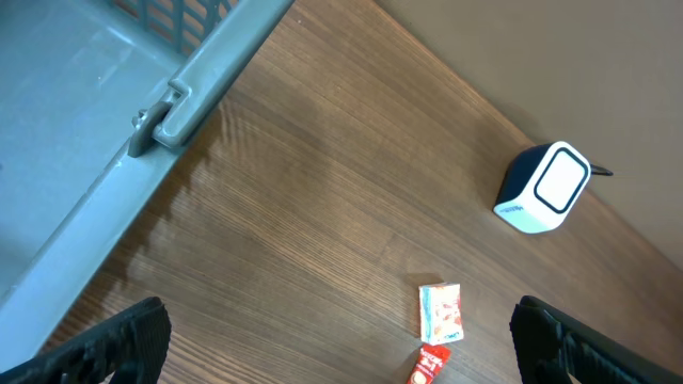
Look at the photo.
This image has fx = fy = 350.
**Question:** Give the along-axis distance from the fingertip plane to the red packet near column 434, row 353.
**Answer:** Around 241 mm to go.

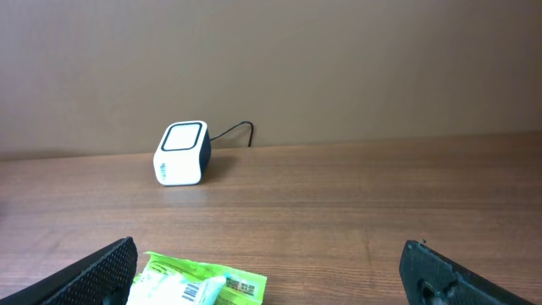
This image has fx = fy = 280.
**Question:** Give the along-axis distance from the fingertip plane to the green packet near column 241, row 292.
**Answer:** Around 113 mm to go.

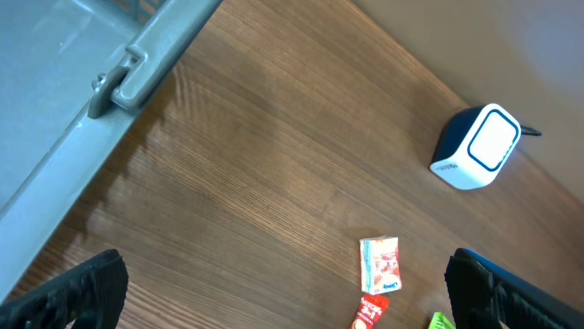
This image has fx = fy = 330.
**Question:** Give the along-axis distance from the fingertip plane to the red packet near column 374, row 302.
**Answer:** Around 241 mm to go.

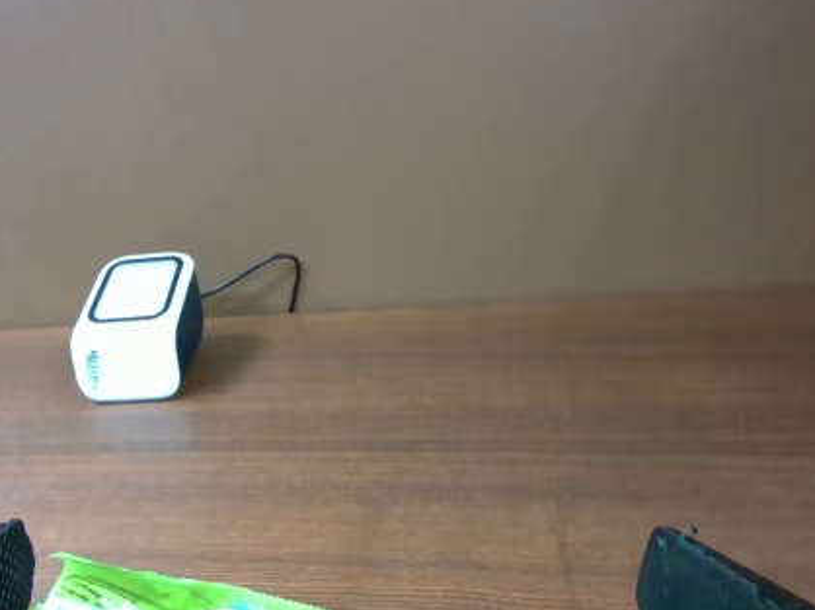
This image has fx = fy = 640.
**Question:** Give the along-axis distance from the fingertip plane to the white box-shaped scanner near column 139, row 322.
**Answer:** Around 386 mm to go.

